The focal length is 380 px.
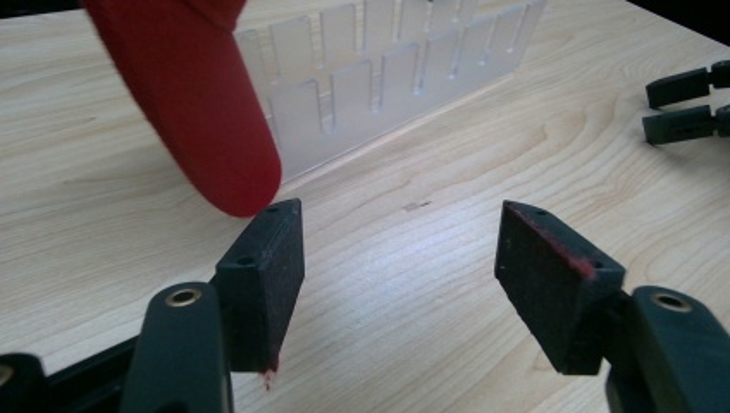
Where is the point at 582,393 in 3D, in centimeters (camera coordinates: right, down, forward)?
(12.4, 10.6, 21.1)

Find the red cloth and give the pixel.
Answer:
(190, 95)

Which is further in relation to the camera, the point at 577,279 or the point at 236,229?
the point at 236,229

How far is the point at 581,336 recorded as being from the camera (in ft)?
0.248

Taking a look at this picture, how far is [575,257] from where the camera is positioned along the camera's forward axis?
76 mm

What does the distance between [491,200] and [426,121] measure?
9.9 centimetres

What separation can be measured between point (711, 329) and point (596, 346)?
0.80 inches

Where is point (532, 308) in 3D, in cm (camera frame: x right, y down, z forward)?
(4.1, 2.5, 9.0)

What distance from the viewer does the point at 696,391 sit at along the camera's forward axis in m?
0.049

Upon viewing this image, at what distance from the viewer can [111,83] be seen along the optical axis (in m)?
0.338

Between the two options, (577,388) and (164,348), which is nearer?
(164,348)

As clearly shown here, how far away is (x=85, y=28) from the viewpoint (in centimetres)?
38.8

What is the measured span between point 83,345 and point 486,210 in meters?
0.258

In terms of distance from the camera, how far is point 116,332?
0.608ft

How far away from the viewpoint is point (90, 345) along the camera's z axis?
176 mm

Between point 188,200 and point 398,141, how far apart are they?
17.2 centimetres

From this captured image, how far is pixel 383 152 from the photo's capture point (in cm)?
31.5

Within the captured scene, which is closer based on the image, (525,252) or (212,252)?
(525,252)

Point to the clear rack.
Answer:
[388, 69]
